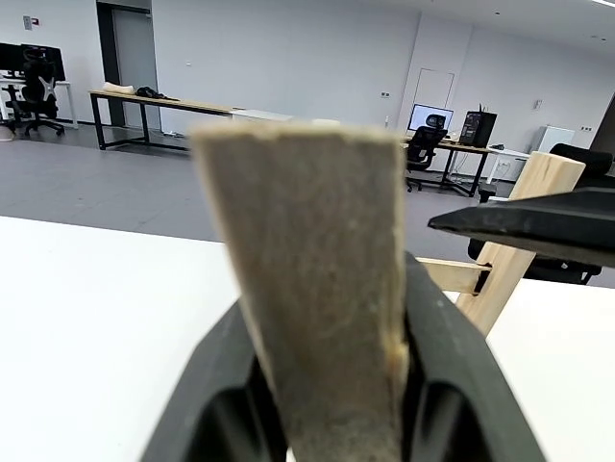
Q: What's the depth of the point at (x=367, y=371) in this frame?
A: 0.058 m
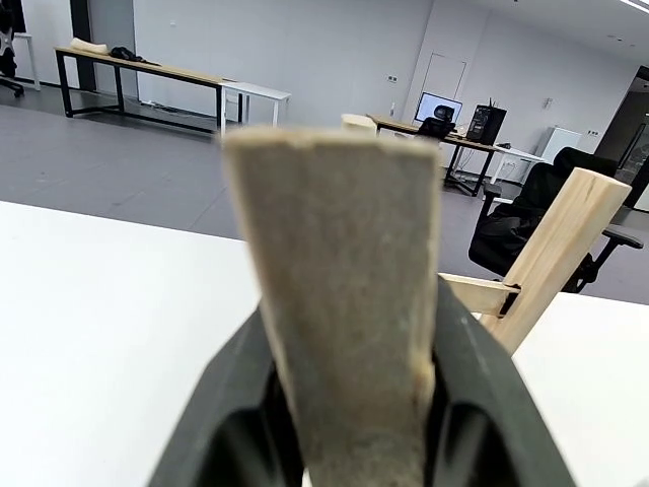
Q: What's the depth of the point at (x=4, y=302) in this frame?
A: 0.293 m
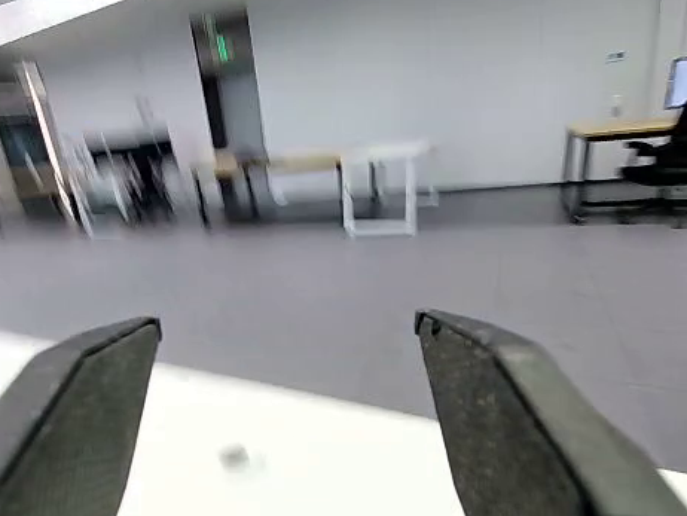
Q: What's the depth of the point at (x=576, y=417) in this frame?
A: 0.062 m
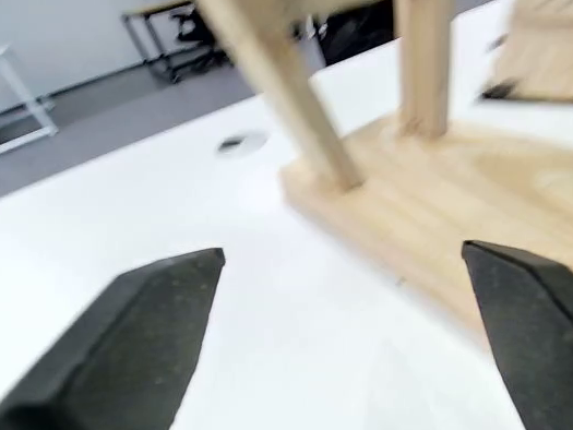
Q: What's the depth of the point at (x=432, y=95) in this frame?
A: 0.255 m
